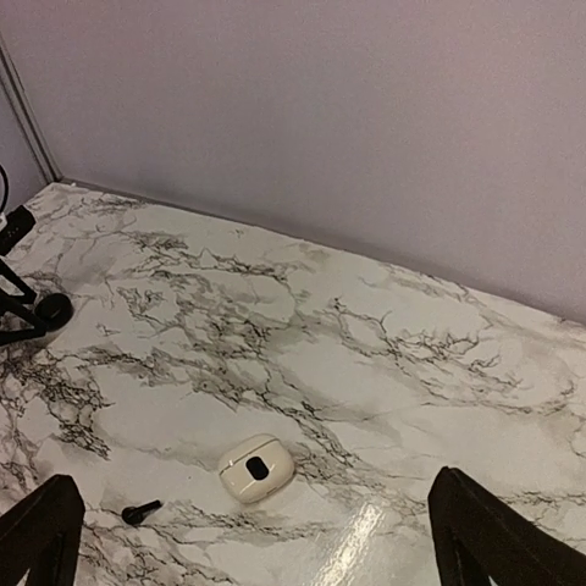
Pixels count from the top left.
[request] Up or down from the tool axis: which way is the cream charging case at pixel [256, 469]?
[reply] down
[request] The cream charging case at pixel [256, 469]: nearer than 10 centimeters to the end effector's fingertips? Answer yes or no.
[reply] no
